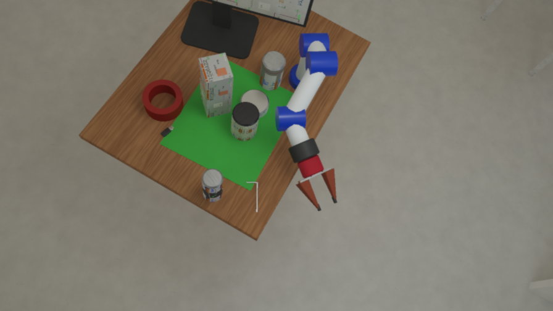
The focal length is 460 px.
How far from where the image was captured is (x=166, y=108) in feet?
4.20

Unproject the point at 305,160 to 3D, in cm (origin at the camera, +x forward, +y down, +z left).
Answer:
(117.6, 1.2, -7.4)

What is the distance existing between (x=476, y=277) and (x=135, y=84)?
5.045ft

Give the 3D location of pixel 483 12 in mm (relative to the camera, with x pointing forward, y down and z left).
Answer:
(2420, -755, -1094)

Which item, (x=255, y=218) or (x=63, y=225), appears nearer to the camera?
(x=255, y=218)

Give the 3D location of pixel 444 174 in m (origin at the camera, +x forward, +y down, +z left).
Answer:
(2.053, 0.084, -0.751)

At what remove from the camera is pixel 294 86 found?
4.572 feet

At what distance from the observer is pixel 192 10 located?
57.27 inches

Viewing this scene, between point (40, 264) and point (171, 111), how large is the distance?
2.966 ft

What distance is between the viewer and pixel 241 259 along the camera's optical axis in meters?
1.81

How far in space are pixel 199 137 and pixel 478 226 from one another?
52.54 inches

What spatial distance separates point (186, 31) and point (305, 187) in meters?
0.64

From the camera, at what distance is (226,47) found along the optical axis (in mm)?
1421

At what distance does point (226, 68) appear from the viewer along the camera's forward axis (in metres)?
1.17

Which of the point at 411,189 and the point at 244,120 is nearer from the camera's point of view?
the point at 244,120

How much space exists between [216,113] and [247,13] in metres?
0.37

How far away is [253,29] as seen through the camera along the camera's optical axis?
4.783ft

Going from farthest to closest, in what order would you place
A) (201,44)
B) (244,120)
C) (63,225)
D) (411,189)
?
1. (411,189)
2. (63,225)
3. (201,44)
4. (244,120)

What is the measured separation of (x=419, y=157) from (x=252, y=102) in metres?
1.04

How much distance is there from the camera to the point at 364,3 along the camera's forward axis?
7.692 feet

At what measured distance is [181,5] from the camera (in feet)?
7.23

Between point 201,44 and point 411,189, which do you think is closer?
point 201,44

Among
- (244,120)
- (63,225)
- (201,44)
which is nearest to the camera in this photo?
(244,120)
